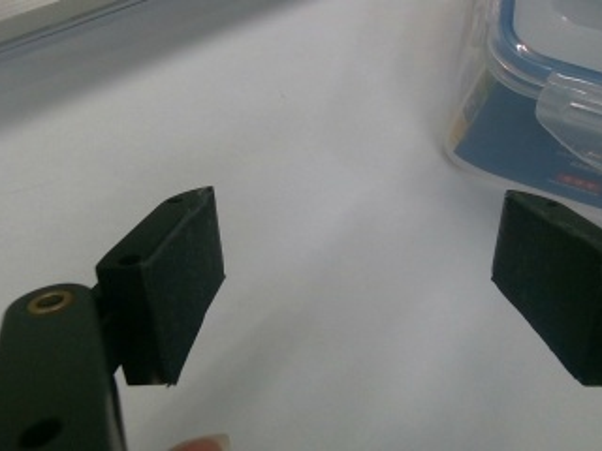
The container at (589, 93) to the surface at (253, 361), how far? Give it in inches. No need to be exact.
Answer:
Approximately 6 inches.
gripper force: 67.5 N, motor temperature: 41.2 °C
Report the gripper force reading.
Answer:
67.5 N
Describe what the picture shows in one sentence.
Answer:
Two dark gripper jaws are open above a plain white surface, with a clear and blue lidded plastic container at the upper right and a fingertip at the bottom edge.
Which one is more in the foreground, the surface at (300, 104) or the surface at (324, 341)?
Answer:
The surface at (324, 341) sits closer.
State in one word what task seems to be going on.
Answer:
Grasping
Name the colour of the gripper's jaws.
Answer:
Black
